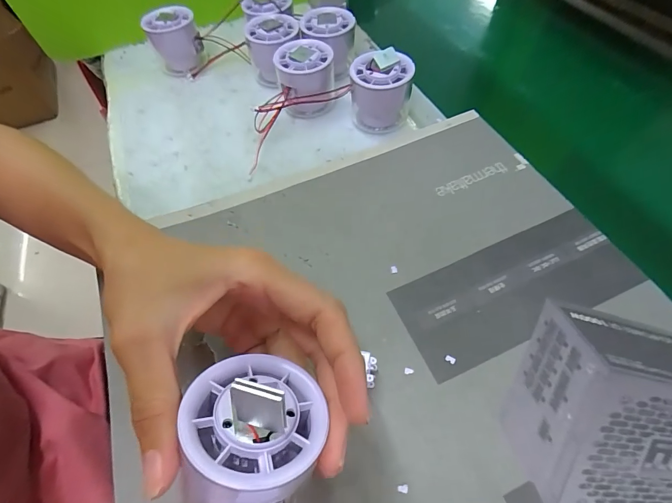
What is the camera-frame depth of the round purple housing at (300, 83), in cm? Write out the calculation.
Edge pixels: (303, 38), (303, 118)
Real size across the line of sight ≈ 8.1 cm
Size in the image = 118 − 38 = 80 px
Focal length ≈ 350 px
Depth = focal length × real size ÷ size in the image = 350 × 8.1 ÷ 80 = 35.4 cm
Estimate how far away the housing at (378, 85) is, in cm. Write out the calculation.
Edge pixels: (381, 49), (380, 133)
Real size across the line of sight ≈ 8.0 cm
Size in the image = √((381 − 380)² + (133 − 49)²) = 84 px
Depth = focal length × real size ÷ size in the image = 350 × 8.0 ÷ 84 = 33.3 cm
